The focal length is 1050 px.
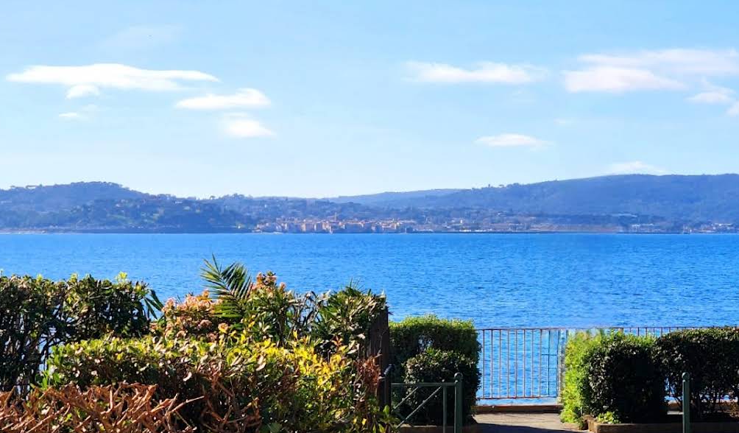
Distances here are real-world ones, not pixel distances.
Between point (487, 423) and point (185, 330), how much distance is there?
740 centimetres

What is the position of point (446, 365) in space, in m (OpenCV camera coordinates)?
(1.23, 2.38, 16.65)

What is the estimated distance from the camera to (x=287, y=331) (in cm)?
1041

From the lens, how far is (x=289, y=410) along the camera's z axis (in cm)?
588

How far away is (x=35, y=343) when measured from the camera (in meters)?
12.9

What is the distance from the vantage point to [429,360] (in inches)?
654

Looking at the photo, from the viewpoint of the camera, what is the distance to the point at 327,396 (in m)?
6.54

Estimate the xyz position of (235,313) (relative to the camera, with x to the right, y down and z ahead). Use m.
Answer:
(-1.45, 1.05, 11.37)

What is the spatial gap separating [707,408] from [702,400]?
193 millimetres

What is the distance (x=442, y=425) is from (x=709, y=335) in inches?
180

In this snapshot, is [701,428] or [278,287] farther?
[701,428]

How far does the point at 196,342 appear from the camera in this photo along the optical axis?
253 inches

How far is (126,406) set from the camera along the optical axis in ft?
17.6

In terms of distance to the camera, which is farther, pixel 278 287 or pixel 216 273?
pixel 216 273

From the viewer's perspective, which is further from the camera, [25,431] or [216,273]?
[216,273]

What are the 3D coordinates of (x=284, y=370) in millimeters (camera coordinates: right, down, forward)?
(-484, 875, 5964)

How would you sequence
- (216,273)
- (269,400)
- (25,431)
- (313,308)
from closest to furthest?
(25,431) < (269,400) < (313,308) < (216,273)

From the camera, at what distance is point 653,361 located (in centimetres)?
1626

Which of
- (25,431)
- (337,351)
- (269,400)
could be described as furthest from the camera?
(337,351)

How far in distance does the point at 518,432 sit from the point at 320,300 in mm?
6129

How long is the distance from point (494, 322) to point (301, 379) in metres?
71.9

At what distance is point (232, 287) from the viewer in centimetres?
1375

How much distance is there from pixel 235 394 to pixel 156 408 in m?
0.94
